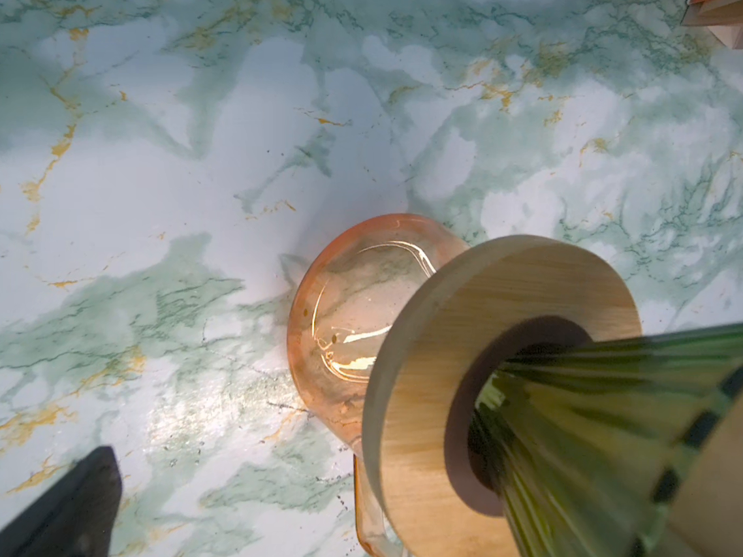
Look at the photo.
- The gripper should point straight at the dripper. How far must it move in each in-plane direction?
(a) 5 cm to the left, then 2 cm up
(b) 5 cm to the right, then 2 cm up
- (b) 5 cm to the right, then 2 cm up
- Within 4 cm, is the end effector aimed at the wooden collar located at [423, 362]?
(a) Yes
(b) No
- (a) Yes
